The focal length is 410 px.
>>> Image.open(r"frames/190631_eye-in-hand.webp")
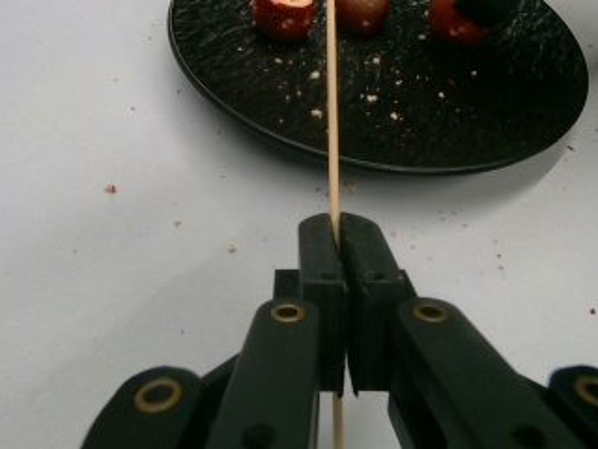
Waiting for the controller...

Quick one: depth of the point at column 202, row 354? 0.129 m
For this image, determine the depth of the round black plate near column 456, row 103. 0.192 m
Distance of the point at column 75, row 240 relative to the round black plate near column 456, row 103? 0.175 m
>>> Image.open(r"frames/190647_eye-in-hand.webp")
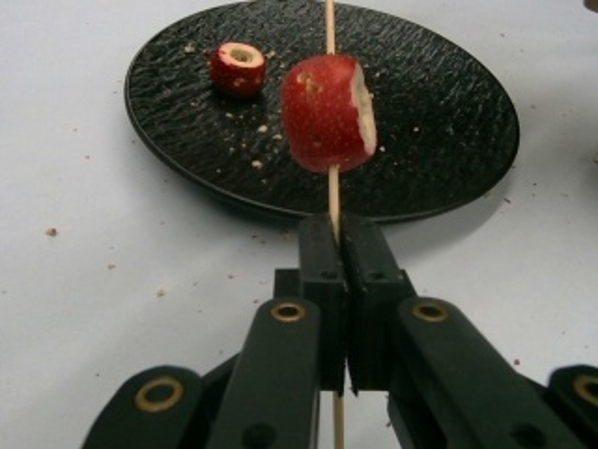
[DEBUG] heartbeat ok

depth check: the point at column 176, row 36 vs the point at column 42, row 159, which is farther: the point at column 176, row 36
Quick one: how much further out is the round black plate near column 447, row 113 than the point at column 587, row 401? 0.174 m
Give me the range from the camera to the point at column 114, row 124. 0.214 m
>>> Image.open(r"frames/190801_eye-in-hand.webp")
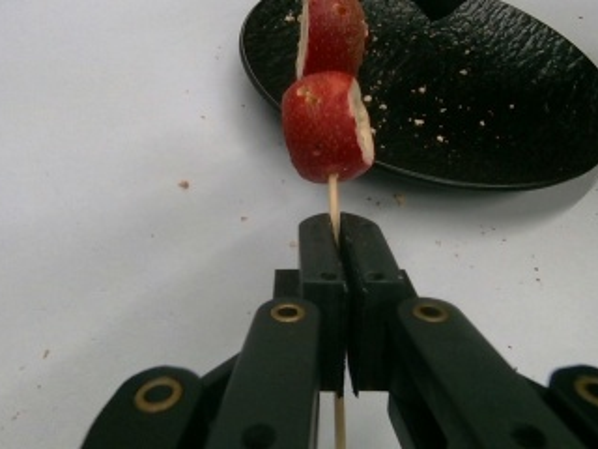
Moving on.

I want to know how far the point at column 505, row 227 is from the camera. 0.185 m
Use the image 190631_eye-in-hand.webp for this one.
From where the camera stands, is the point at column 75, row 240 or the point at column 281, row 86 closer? the point at column 75, row 240
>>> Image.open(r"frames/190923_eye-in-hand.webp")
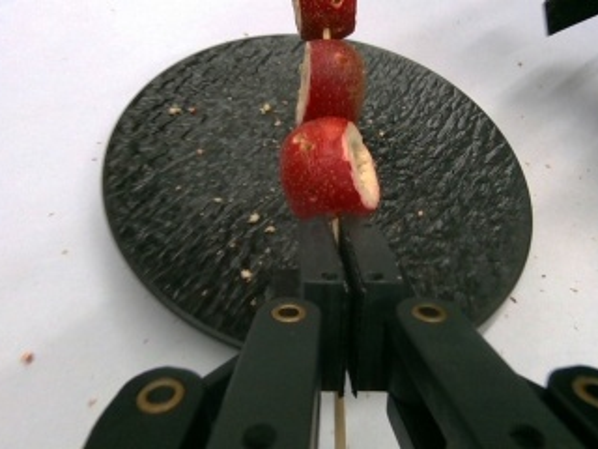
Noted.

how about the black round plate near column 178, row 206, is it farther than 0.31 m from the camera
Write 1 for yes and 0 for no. 0
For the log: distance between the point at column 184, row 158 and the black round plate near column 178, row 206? 0.031 m
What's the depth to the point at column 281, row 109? 0.236 m
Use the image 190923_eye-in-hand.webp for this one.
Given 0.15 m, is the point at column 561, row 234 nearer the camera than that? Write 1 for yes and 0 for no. 0
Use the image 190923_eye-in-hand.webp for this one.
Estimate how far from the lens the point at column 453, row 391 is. 0.054 m
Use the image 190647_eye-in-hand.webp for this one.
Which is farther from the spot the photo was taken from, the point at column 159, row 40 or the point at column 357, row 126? the point at column 159, row 40
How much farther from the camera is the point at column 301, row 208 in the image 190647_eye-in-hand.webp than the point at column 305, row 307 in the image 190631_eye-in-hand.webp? 0.085 m
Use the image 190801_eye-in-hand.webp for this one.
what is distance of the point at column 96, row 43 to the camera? 0.240 m
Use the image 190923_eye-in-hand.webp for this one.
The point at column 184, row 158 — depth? 0.203 m
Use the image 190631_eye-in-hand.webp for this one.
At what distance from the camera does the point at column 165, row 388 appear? 0.059 m
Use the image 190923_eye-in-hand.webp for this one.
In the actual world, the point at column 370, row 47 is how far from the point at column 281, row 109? 0.077 m
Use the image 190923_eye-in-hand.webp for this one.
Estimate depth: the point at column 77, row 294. 0.172 m
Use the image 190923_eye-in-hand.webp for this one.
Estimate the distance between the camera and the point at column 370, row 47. 0.260 m
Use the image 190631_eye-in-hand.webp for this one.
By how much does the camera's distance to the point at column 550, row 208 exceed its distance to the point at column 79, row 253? 0.031 m
